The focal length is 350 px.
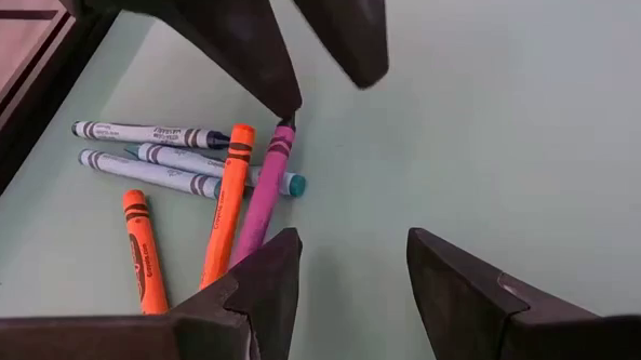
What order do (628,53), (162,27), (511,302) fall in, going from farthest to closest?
(162,27) > (628,53) > (511,302)

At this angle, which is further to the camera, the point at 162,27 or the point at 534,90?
the point at 162,27

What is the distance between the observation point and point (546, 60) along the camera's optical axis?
0.140 metres

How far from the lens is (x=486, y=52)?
0.485 ft

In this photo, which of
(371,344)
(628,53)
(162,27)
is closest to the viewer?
(371,344)

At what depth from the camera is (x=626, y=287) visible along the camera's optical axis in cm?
10.4

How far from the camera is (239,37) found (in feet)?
0.427

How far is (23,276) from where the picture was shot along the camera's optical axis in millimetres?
155

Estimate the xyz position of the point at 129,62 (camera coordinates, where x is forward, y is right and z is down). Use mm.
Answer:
(198, -108, -67)

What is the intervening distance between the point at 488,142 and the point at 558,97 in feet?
0.106

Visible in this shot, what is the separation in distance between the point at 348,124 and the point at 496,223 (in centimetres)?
6.9

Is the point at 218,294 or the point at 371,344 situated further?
the point at 371,344

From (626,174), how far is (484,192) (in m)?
0.045

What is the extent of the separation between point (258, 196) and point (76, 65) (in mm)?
157

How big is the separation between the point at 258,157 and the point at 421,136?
6.8cm

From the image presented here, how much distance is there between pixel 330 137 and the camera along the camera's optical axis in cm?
14.8

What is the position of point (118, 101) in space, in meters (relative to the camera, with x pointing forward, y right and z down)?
(0.187, -0.108, -0.042)

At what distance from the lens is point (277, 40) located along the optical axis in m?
0.139

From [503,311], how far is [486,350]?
0.010 m

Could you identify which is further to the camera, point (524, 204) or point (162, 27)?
point (162, 27)

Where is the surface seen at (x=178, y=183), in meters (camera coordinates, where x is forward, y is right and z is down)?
(0.148, -0.060, 0.001)

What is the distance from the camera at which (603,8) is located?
144 millimetres

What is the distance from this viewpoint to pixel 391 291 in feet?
0.388
